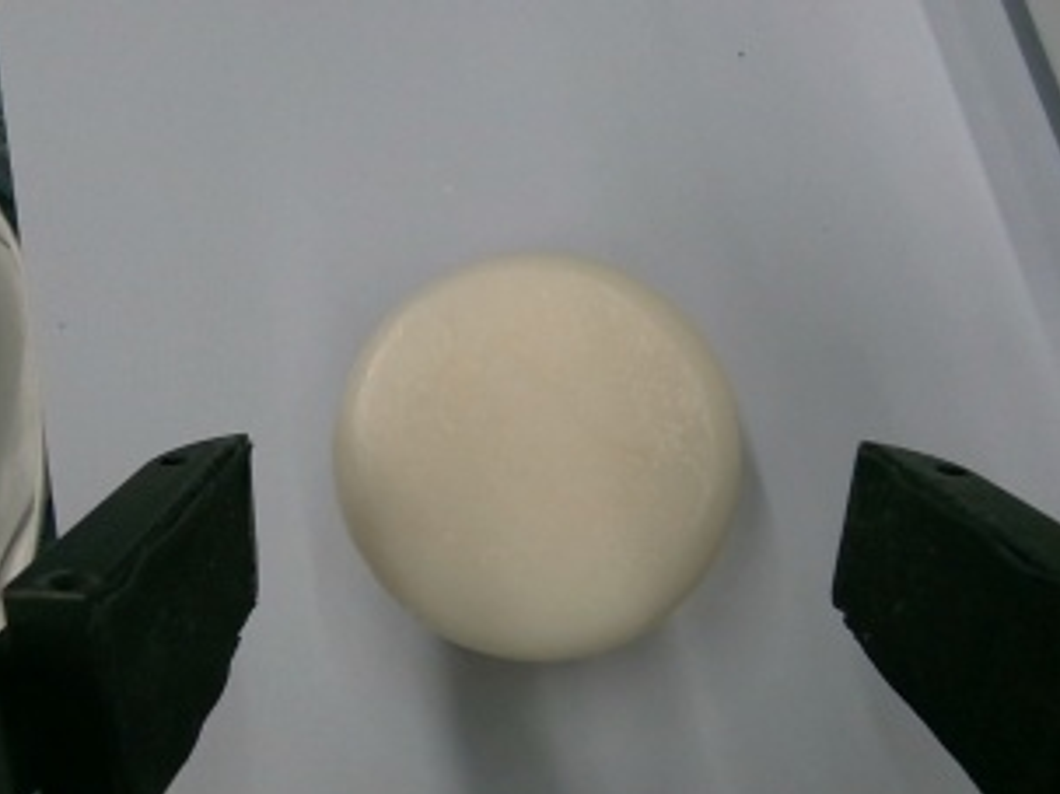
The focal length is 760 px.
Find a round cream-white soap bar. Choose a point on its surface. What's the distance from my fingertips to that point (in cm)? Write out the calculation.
Where the fingertips would meet: at (531, 463), depth ≈ 11.2 cm
Round cream-white soap bar: at (536, 445), depth ≈ 11.6 cm
Forward = object depth − fingertip depth = 11.6 − 11.2 = 0.4 cm
Right of the fingertips ≈ 0.1 cm
Down from the fingertips ≈ -0.2 cm
Straight-line distance = √(forward² + right² + down²) = √(0.4² + 0.1² + (-0.2)²) = 0.5 cm
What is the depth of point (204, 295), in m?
0.160
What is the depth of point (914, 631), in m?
0.082
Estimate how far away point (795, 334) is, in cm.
15.2
